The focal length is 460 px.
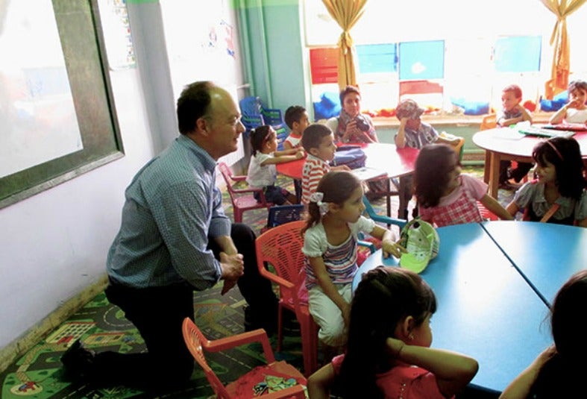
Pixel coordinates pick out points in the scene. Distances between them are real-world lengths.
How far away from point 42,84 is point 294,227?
179 cm

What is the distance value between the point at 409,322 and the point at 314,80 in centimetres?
497

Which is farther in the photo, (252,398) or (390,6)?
(390,6)

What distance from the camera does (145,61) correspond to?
391cm

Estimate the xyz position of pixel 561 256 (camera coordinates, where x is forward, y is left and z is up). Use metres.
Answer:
(1.76, -1.03, -0.22)

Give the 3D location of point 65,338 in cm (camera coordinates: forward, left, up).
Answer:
(273, 137, -83)

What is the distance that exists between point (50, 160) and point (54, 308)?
36.4 inches

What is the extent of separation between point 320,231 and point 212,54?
11.7 feet

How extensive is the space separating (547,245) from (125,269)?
180 centimetres

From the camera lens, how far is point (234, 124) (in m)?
2.01

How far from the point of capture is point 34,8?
270 cm

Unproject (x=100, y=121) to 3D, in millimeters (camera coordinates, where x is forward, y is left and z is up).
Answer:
(3260, 1379, 554)

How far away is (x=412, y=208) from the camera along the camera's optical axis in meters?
4.25

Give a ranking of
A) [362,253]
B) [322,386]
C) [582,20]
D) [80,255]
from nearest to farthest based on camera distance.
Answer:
[322,386] → [362,253] → [80,255] → [582,20]

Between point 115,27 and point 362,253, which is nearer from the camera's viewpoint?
point 362,253

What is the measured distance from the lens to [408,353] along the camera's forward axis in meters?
1.16

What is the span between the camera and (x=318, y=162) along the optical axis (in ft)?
9.43

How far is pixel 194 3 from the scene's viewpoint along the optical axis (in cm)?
453

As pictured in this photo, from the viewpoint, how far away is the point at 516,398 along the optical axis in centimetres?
111

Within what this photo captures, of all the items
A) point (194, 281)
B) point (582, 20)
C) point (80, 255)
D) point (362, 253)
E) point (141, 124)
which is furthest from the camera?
point (582, 20)

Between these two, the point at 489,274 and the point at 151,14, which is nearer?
the point at 489,274

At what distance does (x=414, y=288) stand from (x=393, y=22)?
192 inches

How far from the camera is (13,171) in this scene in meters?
2.56
